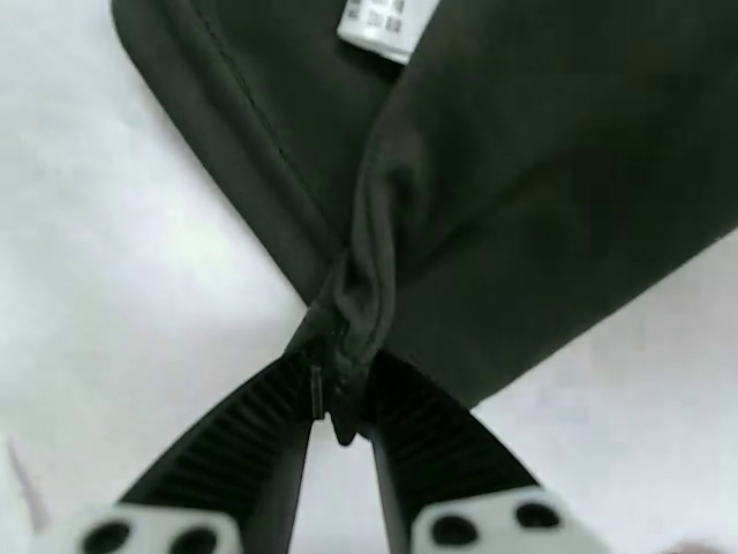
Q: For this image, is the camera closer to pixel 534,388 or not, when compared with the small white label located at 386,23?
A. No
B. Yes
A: A
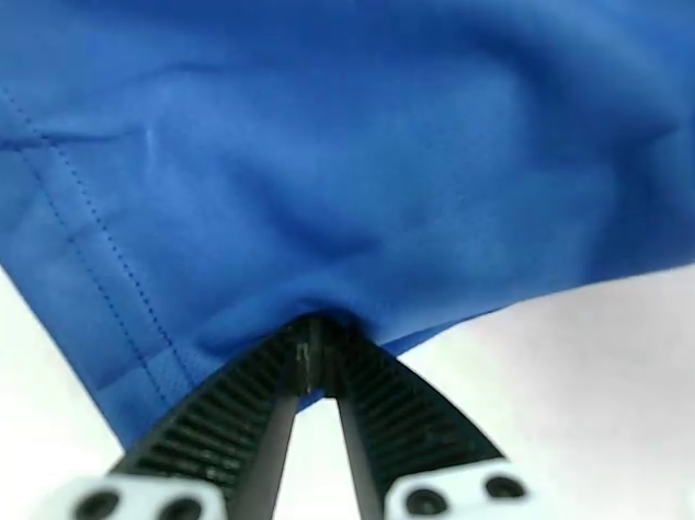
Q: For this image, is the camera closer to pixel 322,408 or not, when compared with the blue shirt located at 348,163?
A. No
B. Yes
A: A
